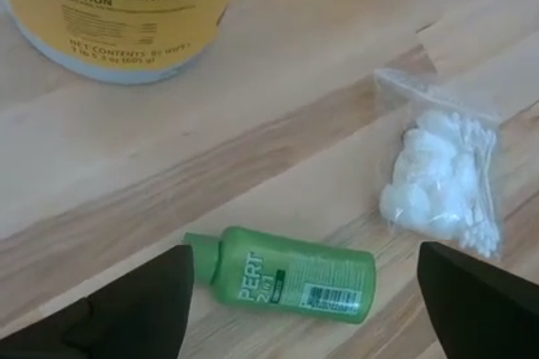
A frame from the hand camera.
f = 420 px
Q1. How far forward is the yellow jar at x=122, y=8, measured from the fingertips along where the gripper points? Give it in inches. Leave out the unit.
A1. 2.5

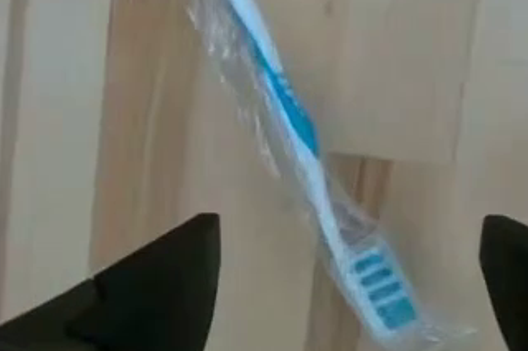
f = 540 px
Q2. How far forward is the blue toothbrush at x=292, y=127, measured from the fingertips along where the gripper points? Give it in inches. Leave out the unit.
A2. 3.3

